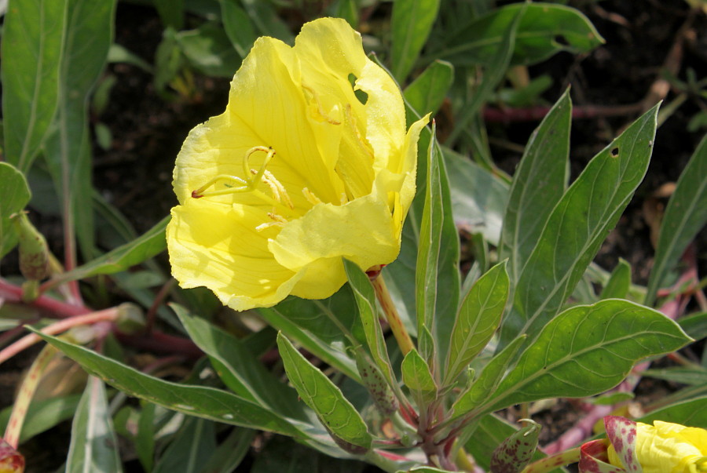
Judging by the image, how wide do you think the flower bud at pixel (31, 249) is, in centimeters?
0.8 centimetres

Give the 3D distance separating the yellow petal at pixel (226, 254) and the flower center at pixel (250, 182). (Unit: centimeters)
2.0 centimetres

Which one is deeper in the image, the yellow petal at pixel (226, 254) or the flower bud at pixel (31, 249)?
A) the flower bud
B) the yellow petal
A

